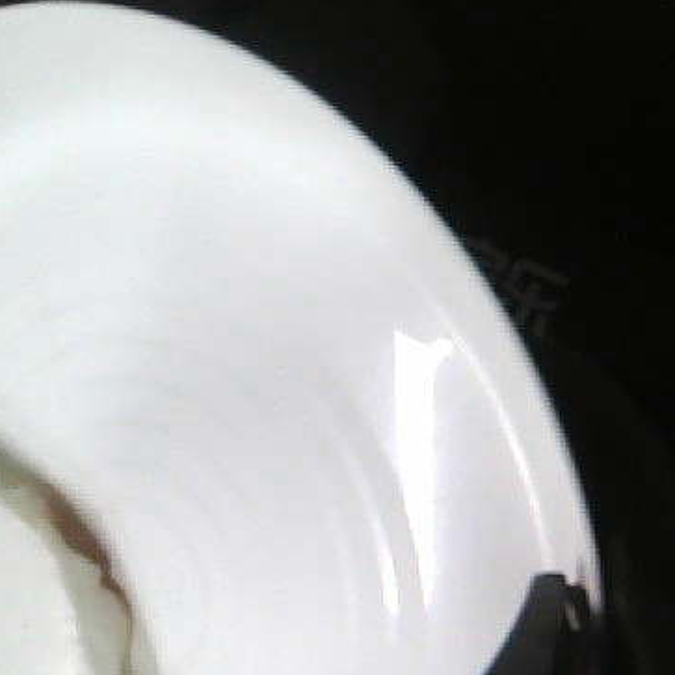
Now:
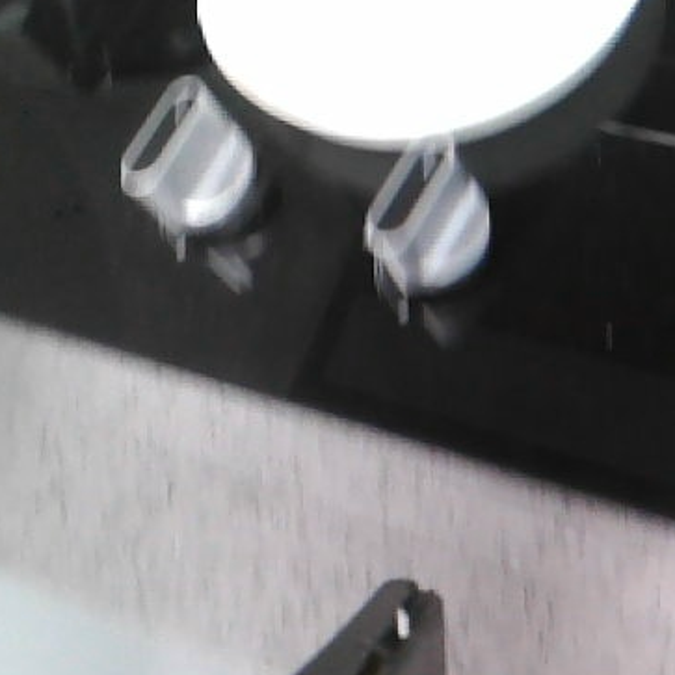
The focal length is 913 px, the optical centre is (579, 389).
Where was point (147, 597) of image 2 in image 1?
out of view
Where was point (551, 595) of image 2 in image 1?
out of view
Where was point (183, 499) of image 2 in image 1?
out of view
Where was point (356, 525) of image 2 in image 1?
out of view
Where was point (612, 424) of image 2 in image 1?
out of view
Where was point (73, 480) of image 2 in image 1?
out of view
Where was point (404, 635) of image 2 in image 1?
on the gripper
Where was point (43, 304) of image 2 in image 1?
out of view
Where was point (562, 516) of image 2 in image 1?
out of view
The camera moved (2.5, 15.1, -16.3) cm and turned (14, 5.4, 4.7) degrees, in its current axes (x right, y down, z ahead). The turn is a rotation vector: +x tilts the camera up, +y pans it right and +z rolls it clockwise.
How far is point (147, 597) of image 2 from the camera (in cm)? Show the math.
In image 1: out of view, so can't triangulate
Depth ≈ 30.3 cm
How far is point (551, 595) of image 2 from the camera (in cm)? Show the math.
In image 1: out of view, so can't triangulate
Depth ≈ 28.4 cm
